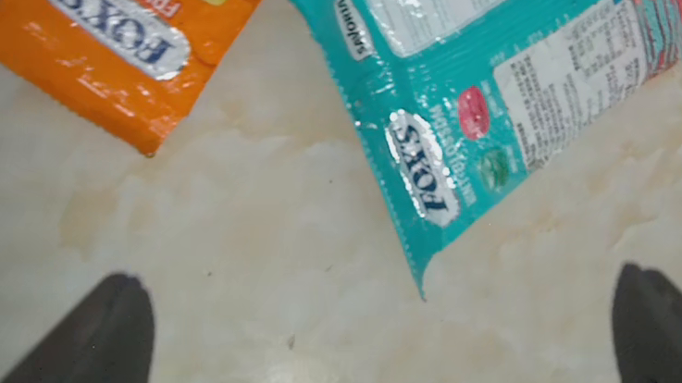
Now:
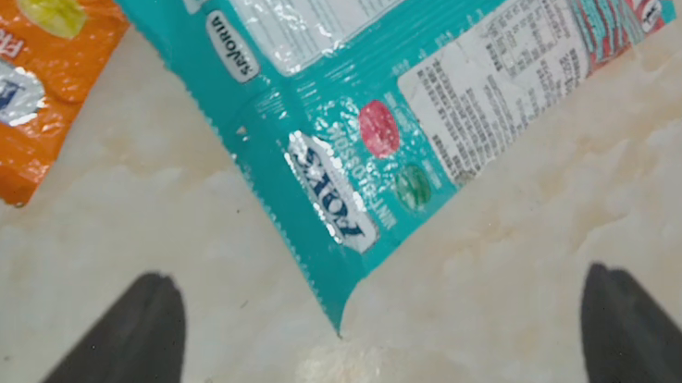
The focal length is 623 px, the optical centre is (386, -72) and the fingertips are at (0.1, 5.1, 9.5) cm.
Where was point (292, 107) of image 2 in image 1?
[401, 86]
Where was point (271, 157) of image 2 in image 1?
[375, 131]
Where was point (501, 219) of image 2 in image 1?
[552, 211]
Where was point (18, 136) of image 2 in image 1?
[159, 90]
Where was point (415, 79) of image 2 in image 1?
[508, 70]
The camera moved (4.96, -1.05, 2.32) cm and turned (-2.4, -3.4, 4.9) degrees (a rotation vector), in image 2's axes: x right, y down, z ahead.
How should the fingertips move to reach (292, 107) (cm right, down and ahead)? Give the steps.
Match in image 1: (401, 86)
Lens distortion: small
Corrected for the turn = (401, 86) rotated by (2.4, 3.4, -4.9) degrees = (450, 56)
Disparity in x = 450 − 292 = 158 px
Pixels from centre = 450 − 386 = 64 px
Depth = (focal length × move right − pixels from centre × move ahead) ÷ disparity = (623 × 4.96 − 64 × 2.32) ÷ 158 = (3090.08 − 148.48) ÷ 158 = 2941.6 ÷ 158 = 18.6 cm
Right of the camera ≈ -2.8 cm
Down from the camera ≈ 5.0 cm
From the fingertips = (right, down, depth) − fingertips = (-2.8, 5.0, 18.6) − (0.1, 5.1, 9.5) = (-2.9, -0.1, 9.1) cm
Would closing now pinch that exact spot? no
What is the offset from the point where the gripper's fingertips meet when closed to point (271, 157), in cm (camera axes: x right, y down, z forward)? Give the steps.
Match in image 1: (375, 131)
Lens distortion: small
Corrected for the turn = (375, 131) rotated by (2.4, 3.4, -4.9) degrees = (428, 101)
Disparity in x = 428 − 271 = 157 px
Pixels from centre = 428 − 386 = 42 px
Depth = (focal length × move right − pixels from centre × move ahead) ÷ disparity = (623 × 4.96 − 42 × 2.32) ÷ 157 = (3090.08 − 97.44) ÷ 157 = 2992.64 ÷ 157 = 19.1 cm
Right of the camera ≈ -3.5 cm
Down from the camera ≈ 6.5 cm
From the fingertips = (right, down, depth) − fingertips = (-3.5, 6.5, 19.1) − (0.1, 5.1, 9.5) = (-3.6, 1.4, 9.6) cm
Would closing now pinch that exact spot? no
